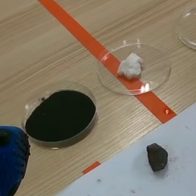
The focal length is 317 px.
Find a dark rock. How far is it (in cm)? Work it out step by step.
Pixel: (157, 156)
Endpoints: (155, 143), (159, 170)
Size in the image = √((159 − 155)² + (170 − 143)²) = 27 px
Actual size ≈ 2.8 cm
Distance from the camera = focal length × actual size ÷ size in the image = 317 × 2.8 ÷ 27 = 32.9 cm
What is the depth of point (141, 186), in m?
0.310
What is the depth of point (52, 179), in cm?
32.5
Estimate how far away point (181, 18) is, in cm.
44.9
